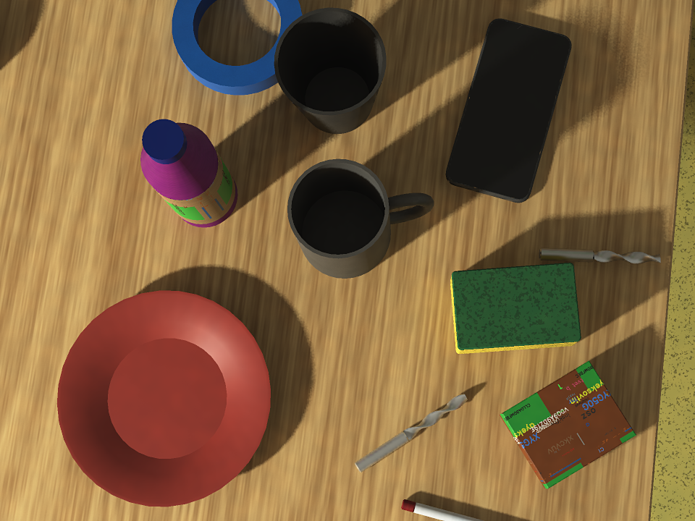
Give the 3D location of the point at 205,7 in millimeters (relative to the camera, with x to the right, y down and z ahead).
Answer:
(-124, -222, 1055)

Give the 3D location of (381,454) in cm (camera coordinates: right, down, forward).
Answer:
(2.7, 15.8, 97.7)

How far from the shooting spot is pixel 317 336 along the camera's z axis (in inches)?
39.60

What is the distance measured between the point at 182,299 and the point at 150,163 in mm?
156

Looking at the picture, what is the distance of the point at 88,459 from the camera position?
98.2cm

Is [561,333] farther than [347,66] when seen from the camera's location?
No

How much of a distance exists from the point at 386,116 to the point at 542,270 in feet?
0.635

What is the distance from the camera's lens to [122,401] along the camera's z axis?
1.001 m

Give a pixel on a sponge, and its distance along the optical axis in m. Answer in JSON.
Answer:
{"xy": [515, 308], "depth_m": 0.961}

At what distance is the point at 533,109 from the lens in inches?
40.20

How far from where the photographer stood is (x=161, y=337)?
1008 mm

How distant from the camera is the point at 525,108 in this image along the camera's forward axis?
1.022 metres

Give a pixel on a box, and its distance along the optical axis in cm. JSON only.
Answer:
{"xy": [567, 425], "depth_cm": 95.6}

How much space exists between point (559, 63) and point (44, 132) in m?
0.450

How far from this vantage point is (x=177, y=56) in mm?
1054

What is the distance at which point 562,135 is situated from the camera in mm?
1024

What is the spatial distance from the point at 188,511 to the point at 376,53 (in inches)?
15.89

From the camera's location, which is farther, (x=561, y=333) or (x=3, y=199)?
(x=3, y=199)
